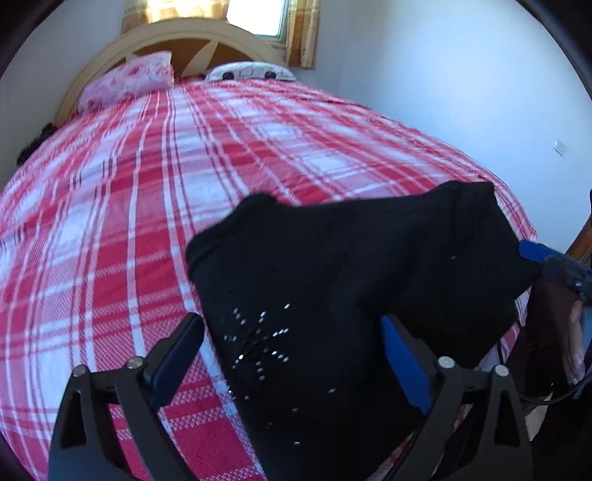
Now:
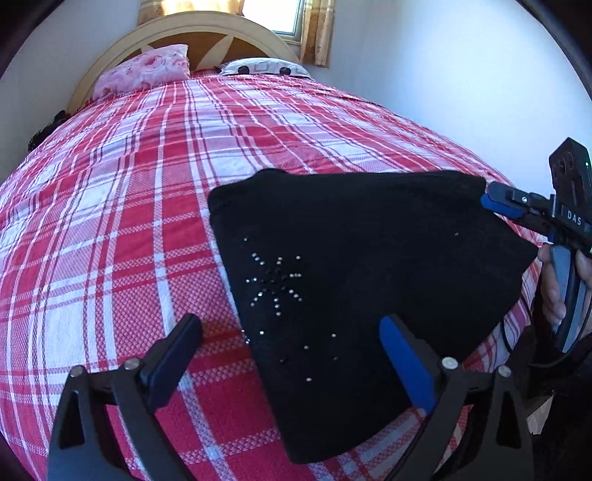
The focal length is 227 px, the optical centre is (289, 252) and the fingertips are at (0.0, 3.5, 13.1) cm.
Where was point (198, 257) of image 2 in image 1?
[169, 303]
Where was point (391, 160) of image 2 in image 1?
[375, 172]
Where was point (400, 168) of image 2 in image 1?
[384, 181]
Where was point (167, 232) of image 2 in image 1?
[139, 275]
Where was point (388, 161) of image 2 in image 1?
[371, 174]
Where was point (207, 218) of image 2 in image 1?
[178, 258]
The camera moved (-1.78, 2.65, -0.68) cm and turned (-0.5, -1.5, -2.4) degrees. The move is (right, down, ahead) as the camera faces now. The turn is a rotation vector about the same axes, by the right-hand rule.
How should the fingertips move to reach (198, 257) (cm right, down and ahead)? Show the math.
In image 1: (169, 303)
Lens distortion: too large to triangulate
Depth by eye ~ 14.5 cm
Right of the camera ~ -6.2 cm
Down from the camera ~ 0.3 cm
Offset = (right, down, depth) - fingertips = (-6.2, 0.3, 14.5) - (0.0, 3.5, 13.1) = (-6.2, -3.2, 1.4) cm
Would the fingertips close on that exact spot? no
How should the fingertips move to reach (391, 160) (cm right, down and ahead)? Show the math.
In image 1: (375, 172)
Lens distortion: too large to triangulate
Depth by eye ~ 26.6 cm
Right of the camera ~ 13.7 cm
Down from the camera ~ -12.4 cm
Offset = (right, down, depth) - fingertips = (13.7, -12.4, 26.6) - (0.0, 3.5, 13.1) = (13.7, -15.9, 13.5) cm
Would the fingertips close on that exact spot? no
